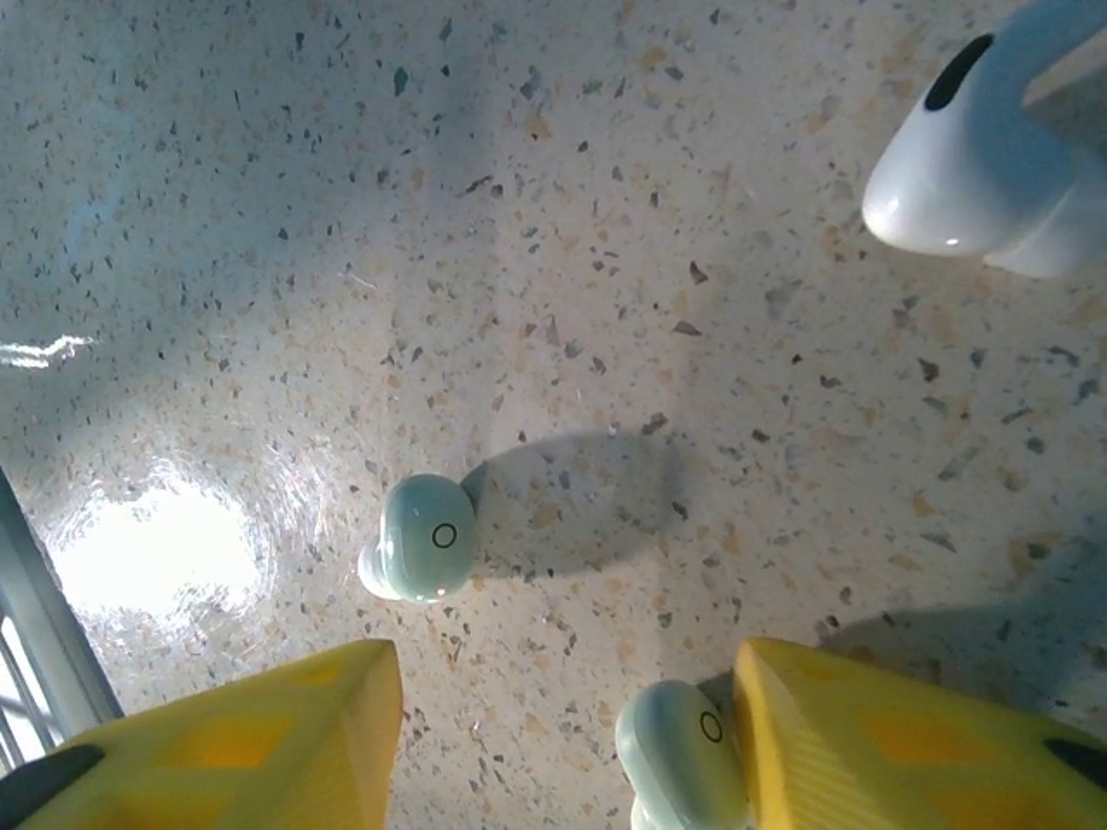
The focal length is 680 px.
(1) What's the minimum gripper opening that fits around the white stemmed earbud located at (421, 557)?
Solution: The white stemmed earbud located at (421, 557) is approximately 1.6 cm in width.
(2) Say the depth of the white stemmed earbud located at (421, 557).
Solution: The range from the camera to the white stemmed earbud located at (421, 557) is 10.7 cm.
